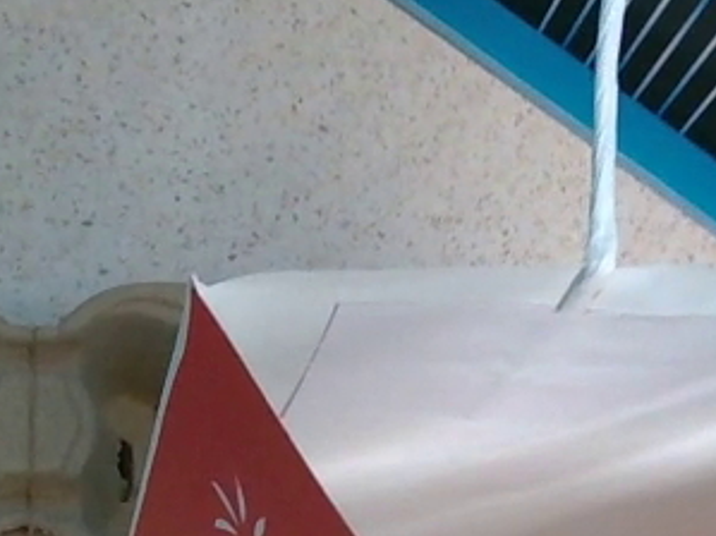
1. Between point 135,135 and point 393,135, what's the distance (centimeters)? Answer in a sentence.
My estimate is 13.6cm.
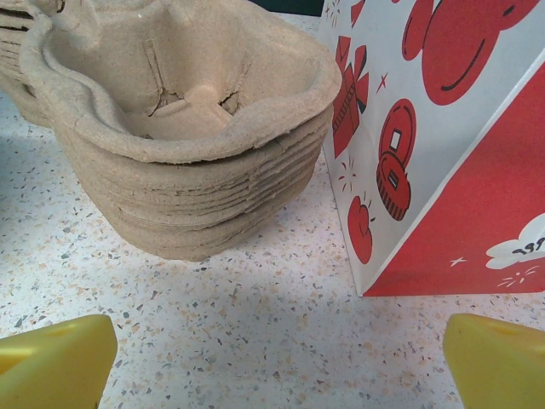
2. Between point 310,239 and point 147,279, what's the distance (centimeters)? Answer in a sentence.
My estimate is 9.2cm.
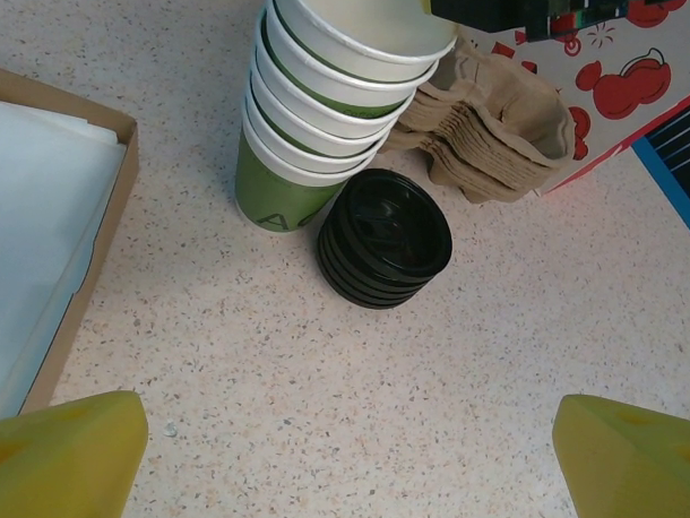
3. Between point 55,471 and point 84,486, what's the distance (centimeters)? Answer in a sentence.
My estimate is 0.9cm.
